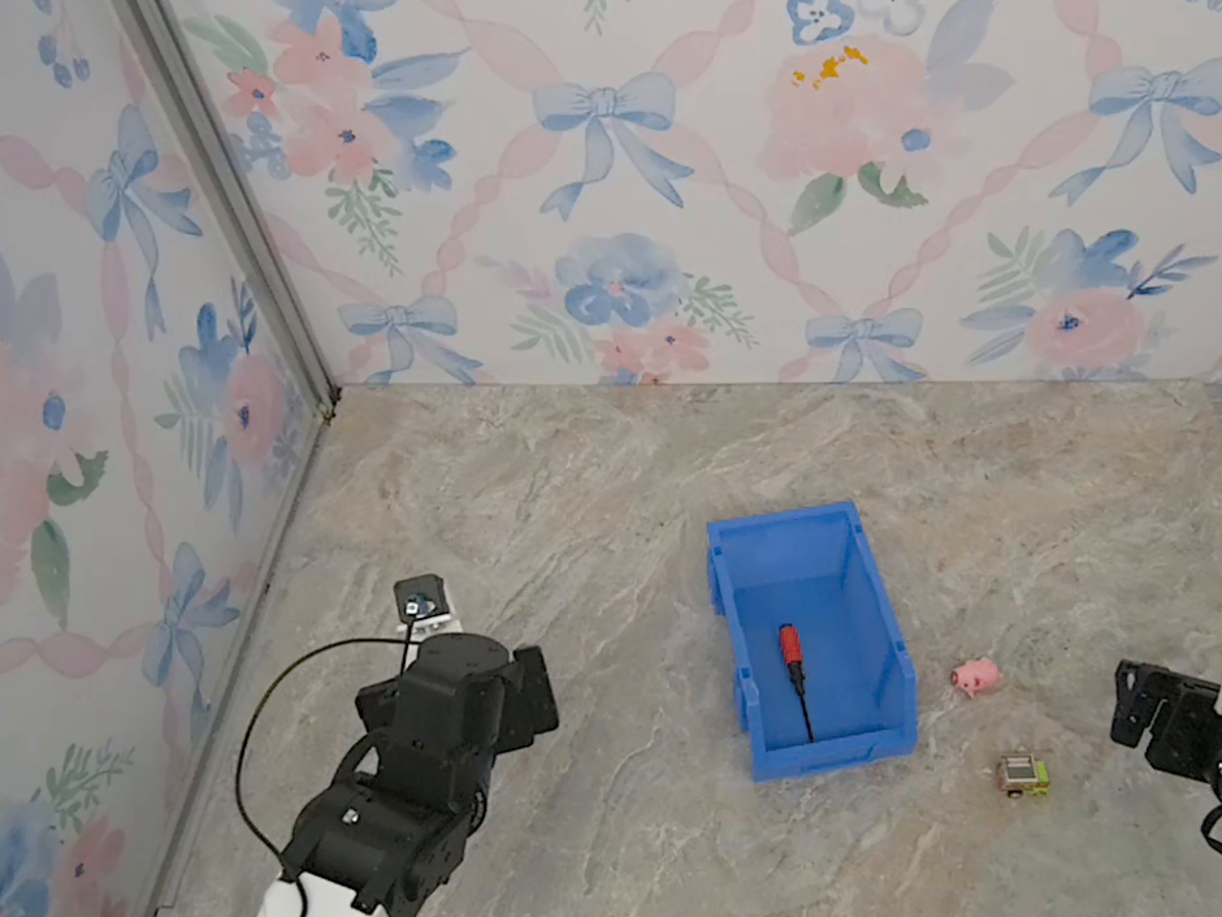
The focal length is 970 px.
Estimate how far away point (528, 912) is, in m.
0.840
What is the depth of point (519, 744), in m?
0.727
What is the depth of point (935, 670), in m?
0.983
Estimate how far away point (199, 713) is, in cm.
99.8
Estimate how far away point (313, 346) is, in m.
1.202
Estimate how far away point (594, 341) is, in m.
1.204
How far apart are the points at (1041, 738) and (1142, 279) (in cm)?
55.5
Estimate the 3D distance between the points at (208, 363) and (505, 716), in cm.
57.0
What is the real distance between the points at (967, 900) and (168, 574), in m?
0.802
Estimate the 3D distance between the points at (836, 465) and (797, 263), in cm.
23.9
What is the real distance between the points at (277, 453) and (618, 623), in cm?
49.4
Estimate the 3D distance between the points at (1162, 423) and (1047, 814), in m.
0.541
